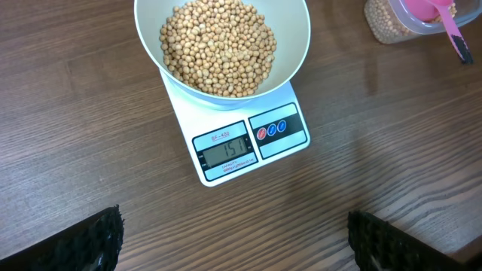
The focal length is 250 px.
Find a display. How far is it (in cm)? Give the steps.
Position in the image: (230, 150)
Endpoints: (206, 159), (244, 144)
Apparent size = sqrt((244 - 206)^2 + (159 - 144)^2) = 41 px
Real size: about 5.0 cm
Distance from the camera = focal length * real size / apparent size = 250 * 5.0 / 41 = 30.5 cm
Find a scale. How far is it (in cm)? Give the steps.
Position in the image: (242, 136)
Endpoints: (182, 131), (293, 90)
Apparent size = sqrt((293 - 182)^2 + (131 - 90)^2) = 118 px
Real size: about 15.1 cm
Distance from the camera = focal length * real size / apparent size = 250 * 15.1 / 118 = 32.0 cm
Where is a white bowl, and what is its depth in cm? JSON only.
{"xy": [285, 12], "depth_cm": 27.5}
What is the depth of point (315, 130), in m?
0.34
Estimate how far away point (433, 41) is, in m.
0.42
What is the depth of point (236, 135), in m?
0.30
